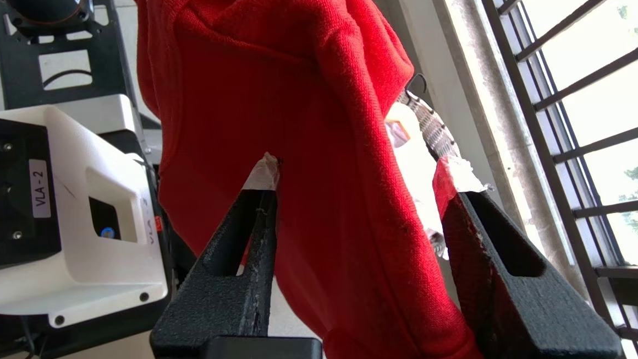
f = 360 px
The point at (48, 332) — depth?
A. 0.305 m
B. 0.440 m
B
Between the point at (237, 54) and the point at (583, 271), which is at greater depth?
A. the point at (583, 271)
B. the point at (237, 54)
A
How much greater is the camera distance to the point at (589, 232) than to the point at (150, 269)?
A. 0.528 m
B. 0.344 m
C. 0.146 m
D. 0.224 m
B
Please report the distance between the lens and the point at (594, 254).
A. 0.382 m
B. 0.759 m
B
In three-dimensional space, how far apart are the point at (594, 254) and the point at (150, 269)?
A. 0.873 m
B. 0.418 m
C. 0.200 m
A
How far from the camera would you say the point at (531, 176) is?
A. 0.841 m
B. 0.549 m
A
Distance, the point at (531, 176) to the point at (48, 332)?
A. 0.483 m
B. 1.872 m
C. 0.951 m
C
